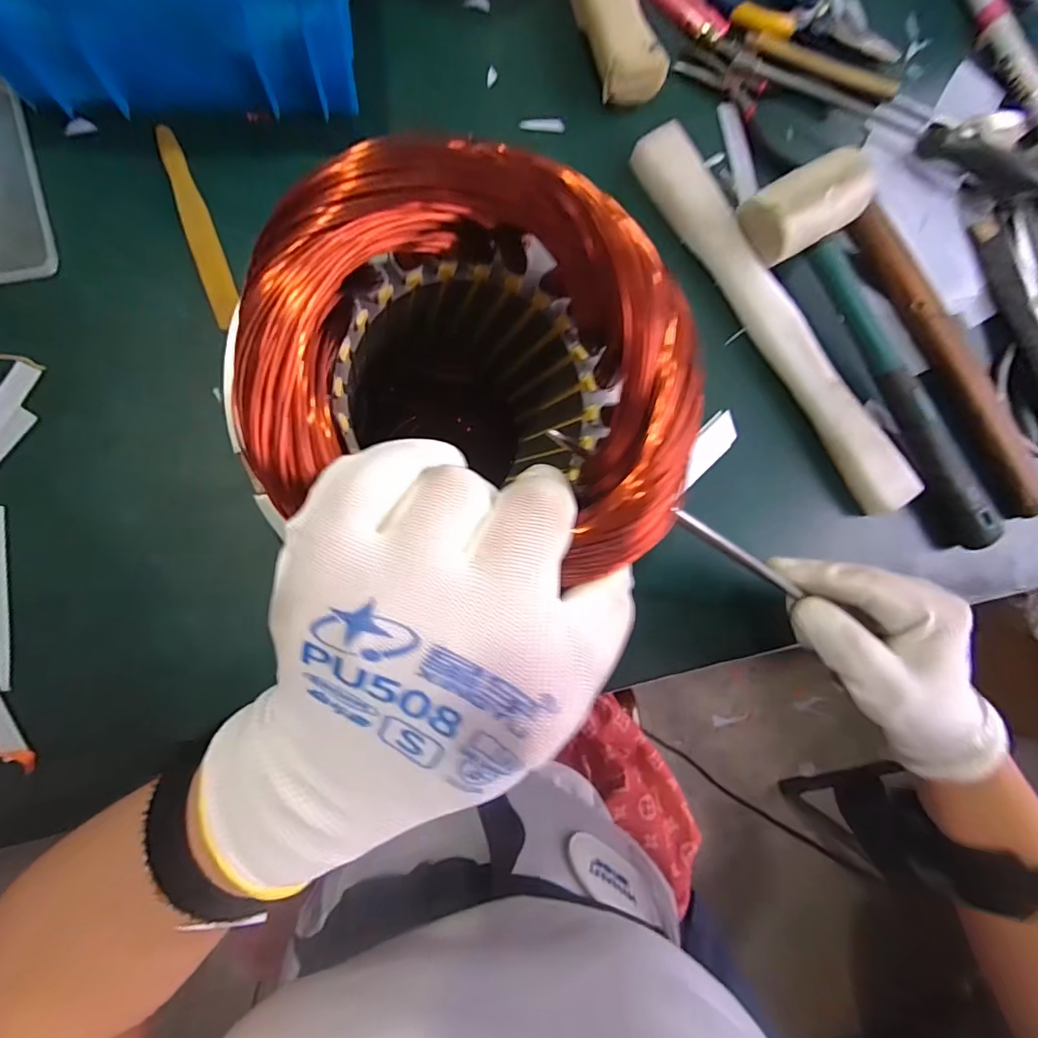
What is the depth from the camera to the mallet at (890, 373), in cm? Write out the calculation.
Edge pixels: (821, 157), (966, 549)
Actual size parallel to the image plane ≈ 28.0 cm
Size in the image = √((966 − 821)² + (549 − 157)²) = 418 px
Focal length ≈ 490 px
Depth = focal length × actual size / size in the image = 490 × 28.0 / 418 = 32.8 cm
